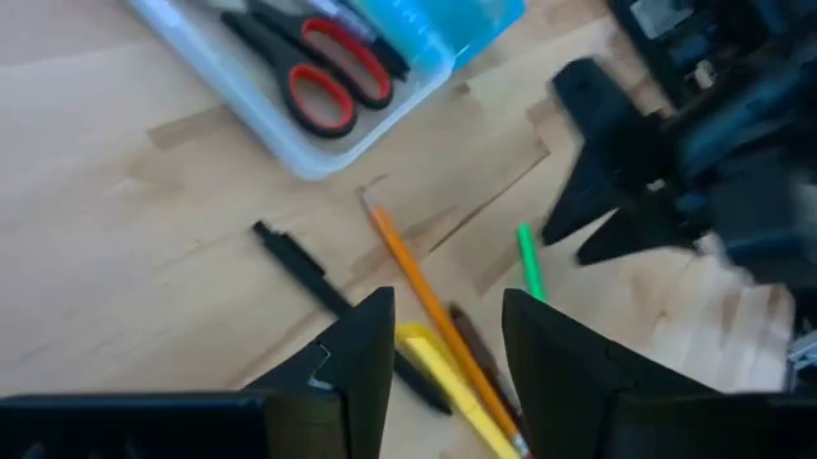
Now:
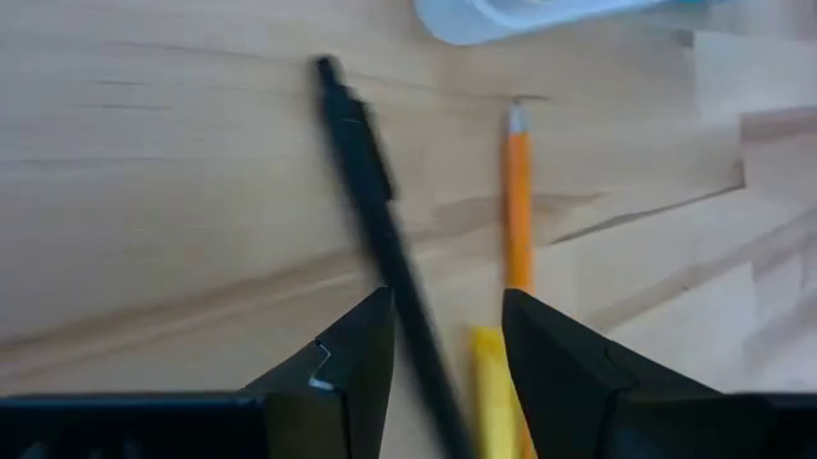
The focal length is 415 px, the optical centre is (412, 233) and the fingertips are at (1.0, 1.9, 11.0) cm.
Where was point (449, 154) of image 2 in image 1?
[344, 235]
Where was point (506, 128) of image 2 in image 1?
[365, 206]
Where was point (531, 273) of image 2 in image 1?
[423, 277]
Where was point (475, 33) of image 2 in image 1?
[329, 170]
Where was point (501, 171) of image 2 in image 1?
[375, 229]
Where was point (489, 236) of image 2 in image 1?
[389, 266]
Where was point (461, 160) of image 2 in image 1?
[351, 234]
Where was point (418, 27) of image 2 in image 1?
[296, 180]
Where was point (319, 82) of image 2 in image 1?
[260, 235]
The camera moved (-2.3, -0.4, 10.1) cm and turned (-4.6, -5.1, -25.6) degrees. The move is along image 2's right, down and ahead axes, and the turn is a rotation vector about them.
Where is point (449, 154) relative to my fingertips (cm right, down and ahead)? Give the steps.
In image 1: (344, 235)
Lens distortion: small
With the camera's turn undone = (344, 235) rotated by (4.6, 5.1, 25.6) degrees = (393, 181)
Shift in x = 393 - 449 = -56 px
Pixels from centre = 393 - 412 = -19 px
Depth = (focal length * move right - pixels from centre * move ahead) / shift = (415 * (-2.3) - (-19) * 10.1) / (-56) = (-954.5 - (-191.9)) / (-56) = -762.6 / (-56) = 13.6 cm
Right of the camera = (x - centre x) * depth / focal length = (449 - 412) * 13.6 / 415 = 1.2 cm
Down from the camera = (y - centre y) * depth / focal length = (154 - 233) * 13.6 / 415 = -2.6 cm
Offset = (right, down, depth) - fingertips = (1.2, -2.6, 13.6) - (1.0, 1.9, 11.0) = (0.2, -4.5, 2.6) cm
If I closed now, would that point be between the fingertips? no
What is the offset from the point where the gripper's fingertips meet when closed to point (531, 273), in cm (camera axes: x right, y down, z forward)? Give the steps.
In image 1: (423, 277)
Lens distortion: small
With the camera's turn undone = (423, 277) rotated by (4.6, 5.1, 25.6) degrees = (446, 253)
Shift in x = 446 - 531 = -85 px
Pixels from centre = 446 - 412 = 34 px
Depth = (focal length * move right - pixels from centre * move ahead) / shift = (415 * (-2.3) - 34 * 10.1) / (-85) = (-954.5 - 343.4) / (-85) = -1297.9 / (-85) = 15.3 cm
Right of the camera = (x - centre x) * depth / focal length = (531 - 412) * 15.3 / 415 = 4.4 cm
Down from the camera = (y - centre y) * depth / focal length = (273 - 233) * 15.3 / 415 = 1.5 cm
Offset = (right, down, depth) - fingertips = (4.4, 1.5, 15.3) - (1.0, 1.9, 11.0) = (3.4, -0.4, 4.3) cm
If I closed now, would that point be between the fingertips? no
